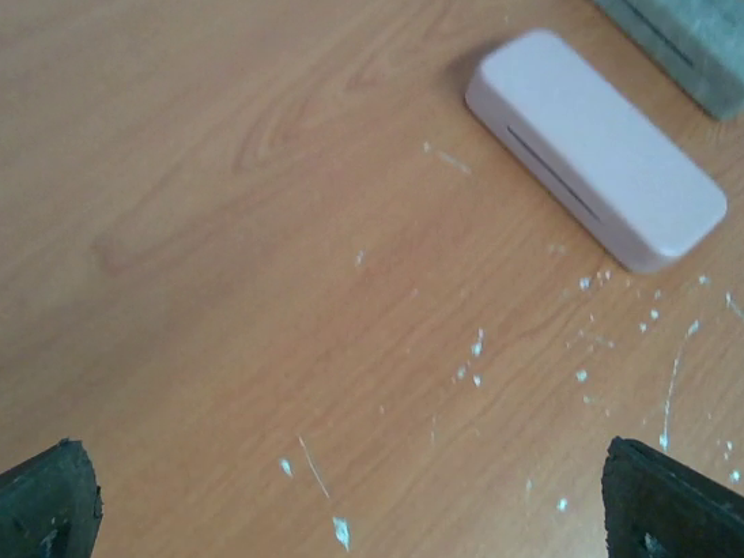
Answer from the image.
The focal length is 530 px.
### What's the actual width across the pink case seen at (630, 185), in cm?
7.3 cm.

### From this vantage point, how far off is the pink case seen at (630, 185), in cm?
30.1 cm.

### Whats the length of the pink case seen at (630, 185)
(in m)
0.160 m.

